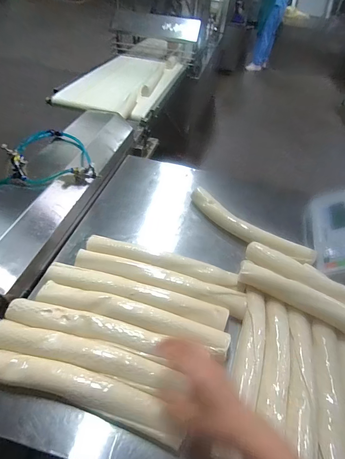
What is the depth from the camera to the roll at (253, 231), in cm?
75.8
